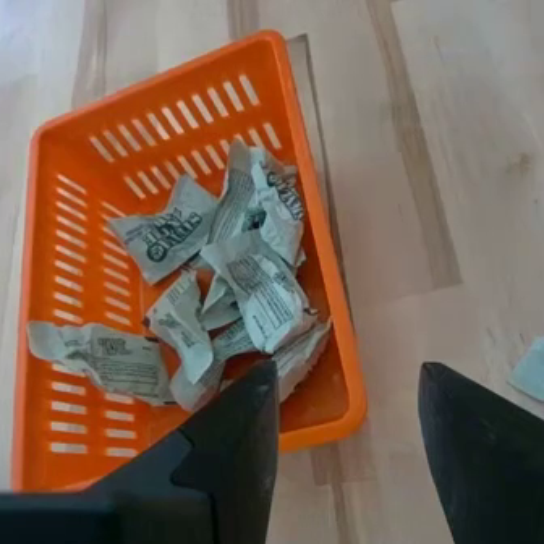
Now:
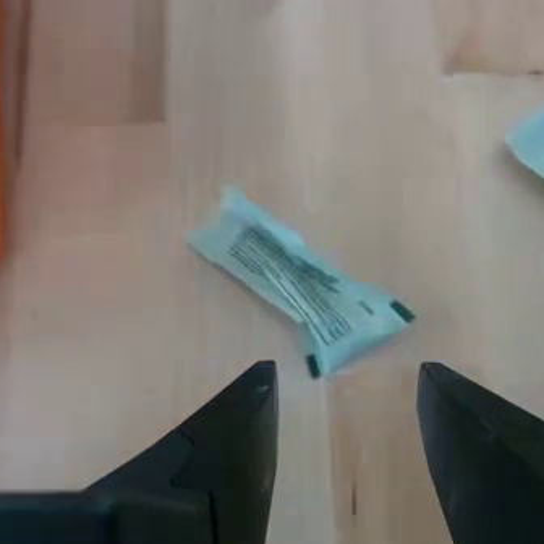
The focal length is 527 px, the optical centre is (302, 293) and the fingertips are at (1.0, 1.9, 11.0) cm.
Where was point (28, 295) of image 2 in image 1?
[385, 442]
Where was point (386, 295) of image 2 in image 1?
out of view
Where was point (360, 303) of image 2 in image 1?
out of view
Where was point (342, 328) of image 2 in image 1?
out of view
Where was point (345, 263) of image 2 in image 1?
out of view
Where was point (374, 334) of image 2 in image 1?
out of view
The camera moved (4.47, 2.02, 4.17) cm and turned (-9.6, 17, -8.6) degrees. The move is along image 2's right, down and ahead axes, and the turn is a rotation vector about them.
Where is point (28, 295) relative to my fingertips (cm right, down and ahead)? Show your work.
Same point in image 1: (385, 442)
Lens distortion: small
Corrected for the turn = (385, 442) rotated by (9.6, -17, 8.6) degrees = (211, 349)
Parallax in x = 211 - 28 = 183 px
Pixels from centre = 211 - 302 = -91 px
Depth = (focal length × move right - pixels from centre × move ahead) / parallax = (527 × 4.47 - (-91) × 4.17) / 183 = (2355.69 - (-379.47)) / 183 = 2735.16 / 183 = 14.9 cm
Right of the camera = (x - centre x) × depth / focal length = (28 - 302) × 14.9 / 527 = -7.7 cm
Down from the camera = (y - centre y) × depth / focal length = (295 - 293) × 14.9 / 527 = 0.1 cm
From the fingertips = (right, down, depth) - fingertips = (-7.7, 0.1, 14.9) - (1.0, 1.9, 11.0) = (-8.7, -1.8, 3.9) cm
If I closed now, would that point be between the fingertips? no
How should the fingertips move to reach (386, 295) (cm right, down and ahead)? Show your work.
Same point in image 1: out of view, so can't triangulate
Estimated depth ≈ 14.2 cm
Right of the camera = (x - centre x) × depth / focal length = (386 - 302) × 14.2 / 527 = 2.3 cm
Down from the camera = (y - centre y) × depth / focal length = (295 - 293) × 14.2 / 527 = 0.1 cm
From the fingertips = (right, down, depth) - fingertips = (2.3, 0.1, 14.2) - (1.0, 1.9, 11.0) = (1.3, -1.8, 3.2) cm
If I closed now, would that point be between the fingertips? no
